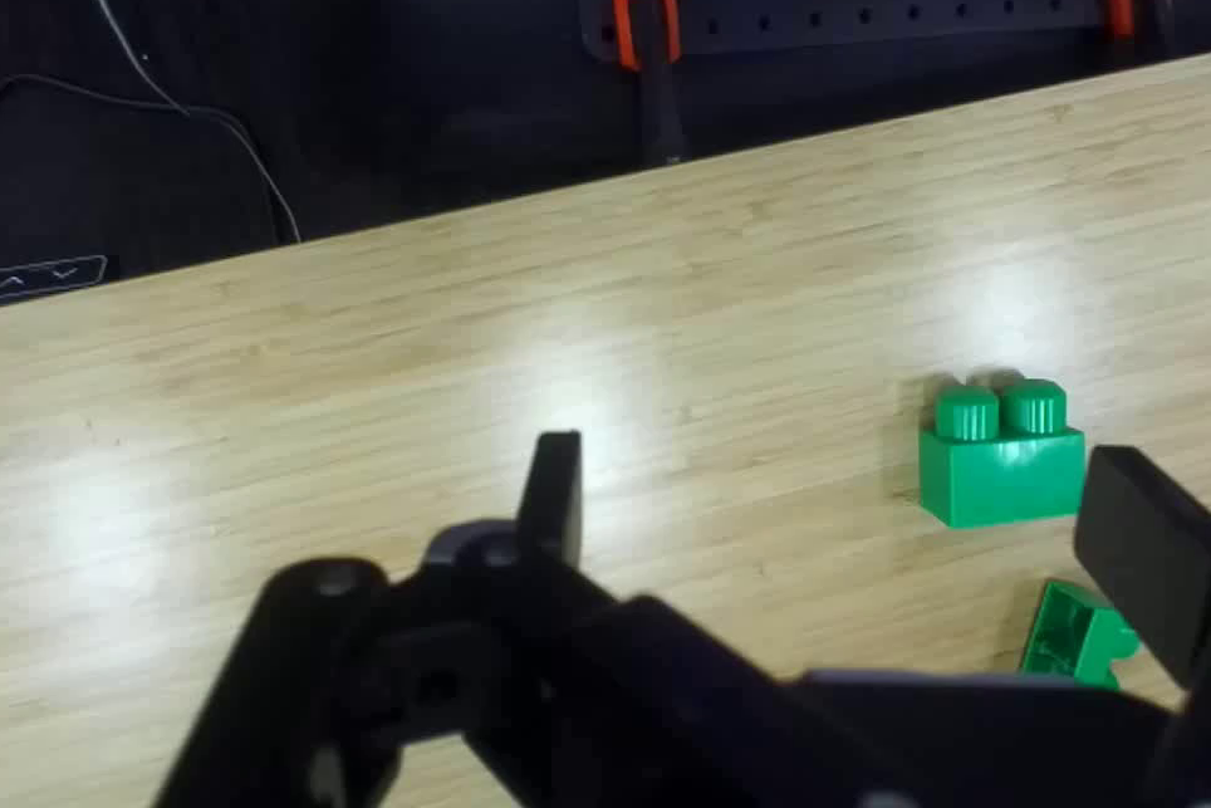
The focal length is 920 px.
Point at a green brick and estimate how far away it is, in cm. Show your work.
Position in the image: (999, 447)
Edges: (920, 461), (1084, 445)
Apparent size = √((1084 - 920)² + (461 - 445)²) = 165 px
True size ≈ 7.0 cm
Depth = focal length · true size / apparent size = 920 · 7.0 / 165 = 39.0 cm
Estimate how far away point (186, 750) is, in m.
0.082
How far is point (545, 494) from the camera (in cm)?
13.1
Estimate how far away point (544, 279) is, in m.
0.391
